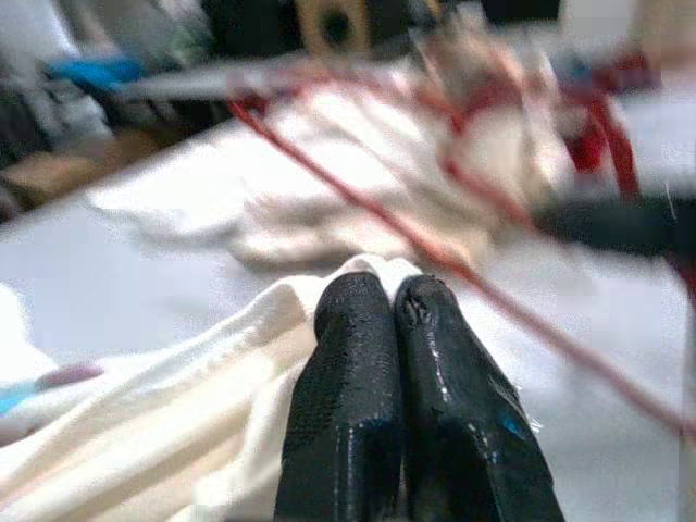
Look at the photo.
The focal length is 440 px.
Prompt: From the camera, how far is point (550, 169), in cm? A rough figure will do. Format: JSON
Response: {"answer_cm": 34}

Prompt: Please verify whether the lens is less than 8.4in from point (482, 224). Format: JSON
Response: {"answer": false}

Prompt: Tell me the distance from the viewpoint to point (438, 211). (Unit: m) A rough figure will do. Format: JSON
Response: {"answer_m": 0.39}

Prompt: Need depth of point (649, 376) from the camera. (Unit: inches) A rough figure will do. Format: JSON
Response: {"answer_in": 10}

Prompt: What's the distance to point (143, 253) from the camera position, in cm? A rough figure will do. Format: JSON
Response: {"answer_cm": 45}

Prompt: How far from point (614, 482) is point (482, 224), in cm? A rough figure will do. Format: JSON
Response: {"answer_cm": 22}

